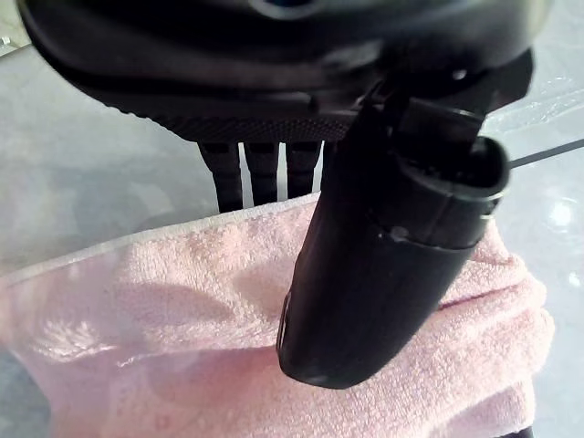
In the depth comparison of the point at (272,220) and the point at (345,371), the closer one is the point at (345,371).
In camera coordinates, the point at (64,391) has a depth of 6.3 inches.
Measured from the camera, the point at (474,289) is 5.5 inches away.
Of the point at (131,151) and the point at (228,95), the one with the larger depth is the point at (131,151).
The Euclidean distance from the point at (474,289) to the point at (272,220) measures 4.3 inches.
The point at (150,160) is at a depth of 8.9 inches.
